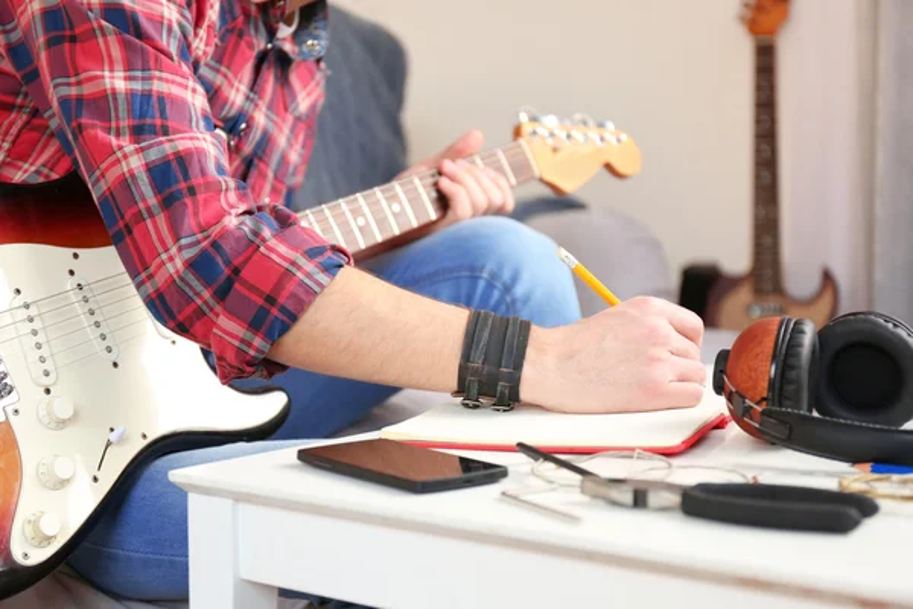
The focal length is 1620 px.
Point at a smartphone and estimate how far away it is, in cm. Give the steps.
Location: (402, 465)
Edge pixels: (299, 452), (504, 477)
Apparent size = sqrt((504 - 299)**2 + (477 - 452)**2) = 207 px
Physical size ~ 11.5 cm
Distance from the camera = focal length * physical size / apparent size = 1620 * 11.5 / 207 = 90.0 cm
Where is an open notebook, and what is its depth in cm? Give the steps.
Location: (560, 428)
Edge pixels: (381, 431), (725, 425)
Apparent size = sqrt((725 - 381)**2 + (431 - 425)**2) = 344 px
Physical size ~ 21.6 cm
Distance from the camera = focal length * physical size / apparent size = 1620 * 21.6 / 344 = 101.7 cm
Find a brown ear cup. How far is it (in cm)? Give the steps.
Location: (749, 369)
Edge pixels: (737, 424), (763, 318)
Apparent size = sqrt((763 - 737)**2 + (424 - 318)**2) = 109 px
Physical size ~ 6.5 cm
Distance from the camera = focal length * physical size / apparent size = 1620 * 6.5 / 109 = 96.6 cm
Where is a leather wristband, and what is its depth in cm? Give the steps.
Location: (492, 361)
Edge pixels: (484, 404), (499, 317)
Apparent size = sqrt((499 - 484)**2 + (404 - 317)**2) = 88 px
Physical size ~ 6.0 cm
Distance from the camera = focal length * physical size / apparent size = 1620 * 6.0 / 88 = 110.5 cm
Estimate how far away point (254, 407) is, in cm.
131.5
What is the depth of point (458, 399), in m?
1.129
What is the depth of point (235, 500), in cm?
89.9
